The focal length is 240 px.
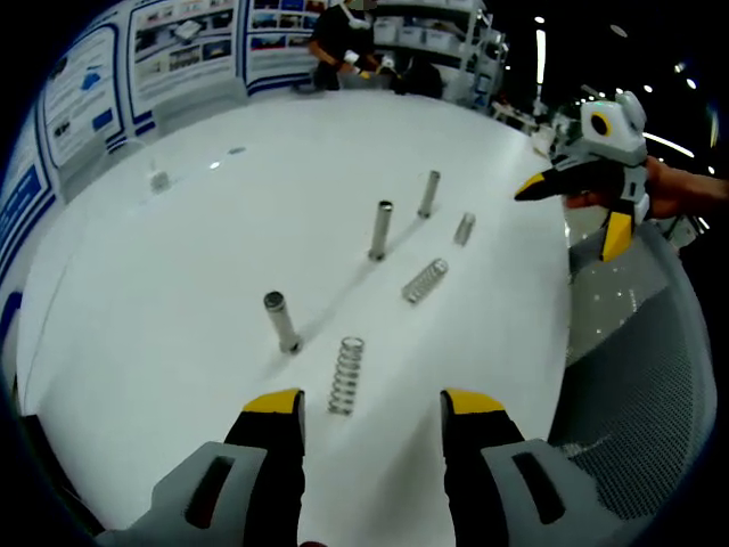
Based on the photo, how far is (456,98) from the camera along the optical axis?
183.2 cm

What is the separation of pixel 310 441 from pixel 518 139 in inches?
54.05

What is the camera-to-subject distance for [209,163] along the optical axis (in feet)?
1.128

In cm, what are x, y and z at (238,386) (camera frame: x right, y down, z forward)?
(-8.9, 7.4, 13.7)

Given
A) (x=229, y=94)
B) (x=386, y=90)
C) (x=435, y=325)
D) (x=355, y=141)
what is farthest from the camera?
(x=386, y=90)

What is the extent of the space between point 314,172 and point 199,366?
0.294m

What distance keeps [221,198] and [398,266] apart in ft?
0.817

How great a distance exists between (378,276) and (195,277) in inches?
6.89

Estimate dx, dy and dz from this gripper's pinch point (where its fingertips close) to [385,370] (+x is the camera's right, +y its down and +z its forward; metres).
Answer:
(0.009, 0.005, 0.044)

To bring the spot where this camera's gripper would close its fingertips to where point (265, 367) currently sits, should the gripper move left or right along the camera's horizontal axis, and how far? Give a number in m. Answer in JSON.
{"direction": "left", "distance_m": 0.075}

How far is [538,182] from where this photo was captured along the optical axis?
8.04 inches

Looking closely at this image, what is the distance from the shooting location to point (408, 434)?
0.131m

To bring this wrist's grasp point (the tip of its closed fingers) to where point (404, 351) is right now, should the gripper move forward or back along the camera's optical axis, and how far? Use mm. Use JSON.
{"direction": "forward", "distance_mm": 55}

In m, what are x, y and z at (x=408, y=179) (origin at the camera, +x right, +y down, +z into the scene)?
(0.061, -0.151, 0.342)

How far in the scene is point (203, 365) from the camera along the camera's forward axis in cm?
14.0

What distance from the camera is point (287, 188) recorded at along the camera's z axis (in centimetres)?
29.3

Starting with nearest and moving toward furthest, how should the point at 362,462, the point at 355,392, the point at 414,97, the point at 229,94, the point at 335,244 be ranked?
the point at 362,462
the point at 355,392
the point at 335,244
the point at 229,94
the point at 414,97

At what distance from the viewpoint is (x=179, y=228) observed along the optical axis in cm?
22.7

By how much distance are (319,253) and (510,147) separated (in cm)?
87.7

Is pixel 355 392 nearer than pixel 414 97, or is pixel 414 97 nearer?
pixel 355 392

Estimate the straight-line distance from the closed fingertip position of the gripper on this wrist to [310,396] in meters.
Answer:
0.052

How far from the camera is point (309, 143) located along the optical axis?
0.412 meters

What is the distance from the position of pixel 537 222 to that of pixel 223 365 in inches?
17.99

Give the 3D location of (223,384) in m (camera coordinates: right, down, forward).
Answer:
(-0.101, 0.074, 0.135)

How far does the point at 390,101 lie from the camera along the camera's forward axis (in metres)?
0.896

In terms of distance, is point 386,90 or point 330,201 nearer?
point 330,201

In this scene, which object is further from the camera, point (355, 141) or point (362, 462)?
point (355, 141)
